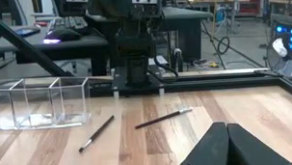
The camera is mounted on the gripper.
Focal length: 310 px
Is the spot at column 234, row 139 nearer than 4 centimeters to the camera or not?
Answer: no
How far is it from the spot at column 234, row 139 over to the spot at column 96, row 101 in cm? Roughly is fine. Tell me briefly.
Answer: Roughly 66 centimeters in a straight line.
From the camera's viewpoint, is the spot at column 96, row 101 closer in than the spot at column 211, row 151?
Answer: no
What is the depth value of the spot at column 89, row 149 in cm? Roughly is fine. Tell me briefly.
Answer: Looks like 52 centimeters.
